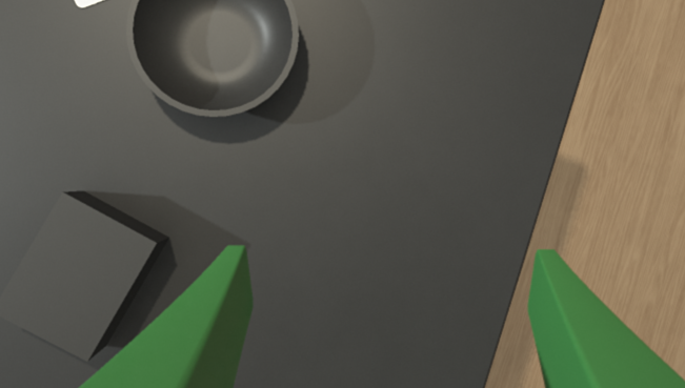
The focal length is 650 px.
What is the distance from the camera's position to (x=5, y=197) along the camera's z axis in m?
0.34

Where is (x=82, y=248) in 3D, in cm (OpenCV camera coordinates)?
(-12.2, 2.6, 31.3)

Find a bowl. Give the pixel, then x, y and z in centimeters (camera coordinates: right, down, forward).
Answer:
(212, 32), at (-6.7, -8.4, 33.6)

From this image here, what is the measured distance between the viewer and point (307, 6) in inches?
13.48

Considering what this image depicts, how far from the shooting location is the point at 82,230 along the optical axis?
1.025 ft

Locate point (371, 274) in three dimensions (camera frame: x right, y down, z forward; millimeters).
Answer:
(16, 43, 348)

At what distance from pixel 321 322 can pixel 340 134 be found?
3.97 inches

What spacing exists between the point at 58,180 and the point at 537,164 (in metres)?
0.25

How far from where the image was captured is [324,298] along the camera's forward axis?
1.139 feet

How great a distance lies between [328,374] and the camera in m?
0.35

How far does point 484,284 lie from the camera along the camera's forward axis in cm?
35.1

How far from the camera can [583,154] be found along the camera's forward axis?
0.99 metres

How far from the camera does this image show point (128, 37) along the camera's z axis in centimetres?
31.4

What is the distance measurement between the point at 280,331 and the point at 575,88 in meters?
0.21
